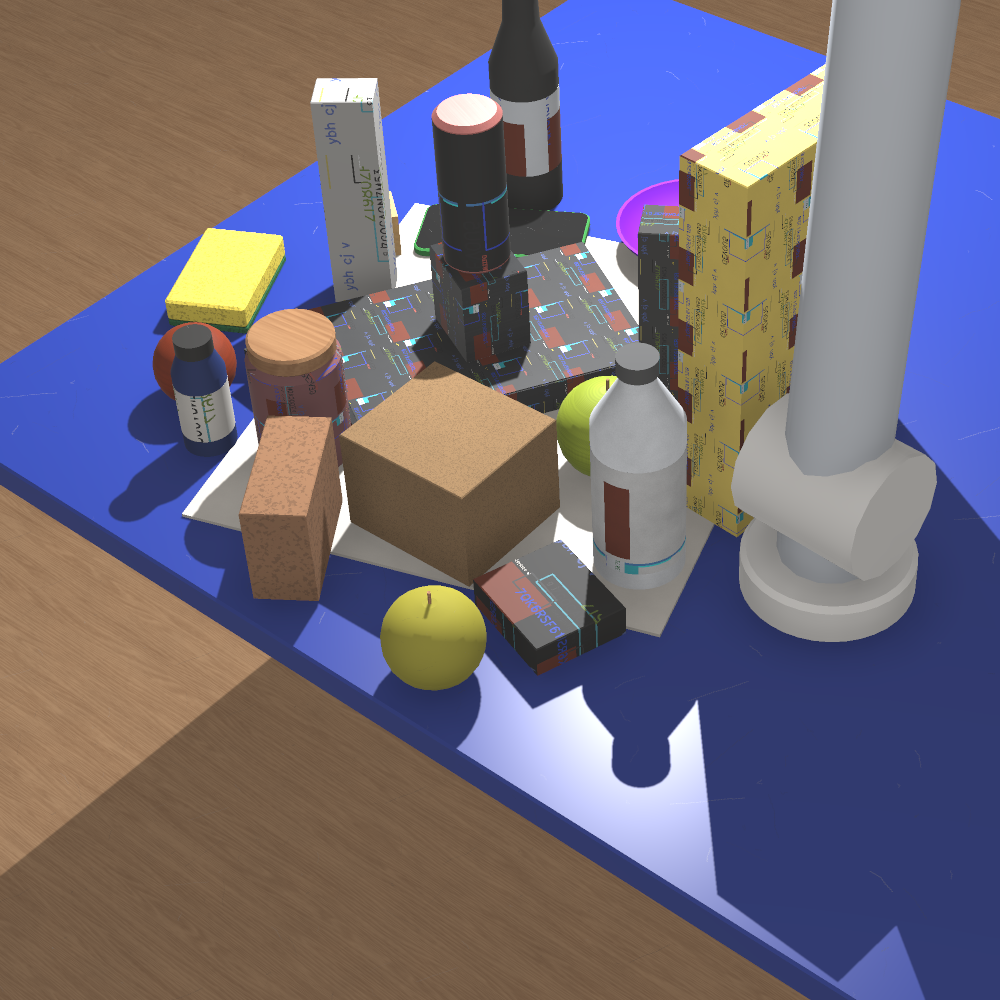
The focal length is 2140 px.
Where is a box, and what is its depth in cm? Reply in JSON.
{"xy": [354, 185], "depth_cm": 173.0}
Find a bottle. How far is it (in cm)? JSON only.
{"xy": [202, 393], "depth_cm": 162.8}
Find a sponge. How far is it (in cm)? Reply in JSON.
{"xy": [226, 279], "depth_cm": 180.3}
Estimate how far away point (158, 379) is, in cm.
169.4
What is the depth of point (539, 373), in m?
1.68
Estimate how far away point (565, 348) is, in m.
1.70
